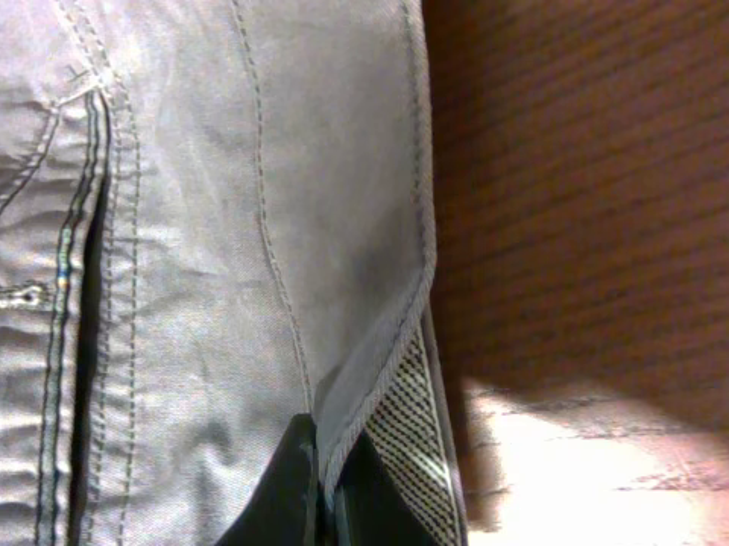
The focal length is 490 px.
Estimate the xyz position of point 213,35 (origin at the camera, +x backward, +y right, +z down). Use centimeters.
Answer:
(-12.3, -3.9, -6.1)

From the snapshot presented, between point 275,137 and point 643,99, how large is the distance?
0.258 feet

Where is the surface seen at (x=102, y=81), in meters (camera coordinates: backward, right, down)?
(-0.136, -0.076, -0.056)

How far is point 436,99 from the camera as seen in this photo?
0.11 metres

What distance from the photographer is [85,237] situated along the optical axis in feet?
0.45

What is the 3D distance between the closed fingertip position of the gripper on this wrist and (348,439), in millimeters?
19

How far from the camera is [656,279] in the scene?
0.331 ft

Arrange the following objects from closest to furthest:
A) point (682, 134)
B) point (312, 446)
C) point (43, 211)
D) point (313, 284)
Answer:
point (312, 446)
point (682, 134)
point (313, 284)
point (43, 211)

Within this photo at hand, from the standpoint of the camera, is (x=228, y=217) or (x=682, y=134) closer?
(x=682, y=134)

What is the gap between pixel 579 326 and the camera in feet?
0.35

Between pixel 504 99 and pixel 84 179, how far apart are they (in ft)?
0.38

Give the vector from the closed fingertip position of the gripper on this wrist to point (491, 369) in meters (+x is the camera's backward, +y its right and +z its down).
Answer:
(-0.020, 0.037, -0.013)

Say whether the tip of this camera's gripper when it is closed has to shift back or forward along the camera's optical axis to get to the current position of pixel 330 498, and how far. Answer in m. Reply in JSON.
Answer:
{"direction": "back", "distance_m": 0.024}

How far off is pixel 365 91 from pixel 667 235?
68 mm

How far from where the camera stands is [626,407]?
0.10 meters

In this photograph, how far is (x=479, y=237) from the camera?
0.366 feet

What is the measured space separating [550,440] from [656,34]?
0.08 m

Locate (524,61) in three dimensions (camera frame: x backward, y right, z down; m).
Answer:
(-0.105, 0.033, -0.044)

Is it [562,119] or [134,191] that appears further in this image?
[134,191]

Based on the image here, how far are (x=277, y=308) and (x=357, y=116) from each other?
51 mm

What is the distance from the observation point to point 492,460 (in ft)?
0.38

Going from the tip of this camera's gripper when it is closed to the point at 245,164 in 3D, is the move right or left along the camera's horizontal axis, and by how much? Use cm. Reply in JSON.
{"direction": "left", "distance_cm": 2.2}

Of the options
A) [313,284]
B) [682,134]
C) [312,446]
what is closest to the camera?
[312,446]

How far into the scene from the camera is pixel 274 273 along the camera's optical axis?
124mm

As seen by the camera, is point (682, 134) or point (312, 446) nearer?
point (312, 446)

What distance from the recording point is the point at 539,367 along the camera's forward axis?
0.362ft

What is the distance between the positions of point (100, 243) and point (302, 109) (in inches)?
2.81
